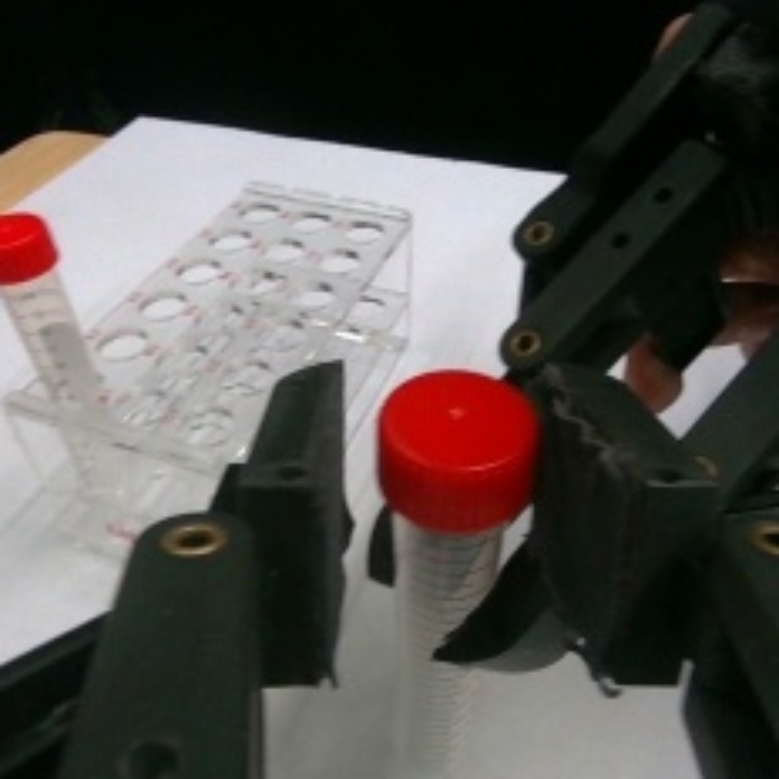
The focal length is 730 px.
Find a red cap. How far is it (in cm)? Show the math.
Pixel: (458, 428)
Opposite edges: (456, 374), (456, 532)
Apparent size = 532 - 374 = 158 px
Actual size ≈ 2.1 cm
Depth = focal length * actual size / apparent size = 730 * 2.1 / 158 = 9.7 cm
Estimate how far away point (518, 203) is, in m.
0.451
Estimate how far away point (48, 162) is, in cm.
54.8
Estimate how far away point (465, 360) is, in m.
0.345
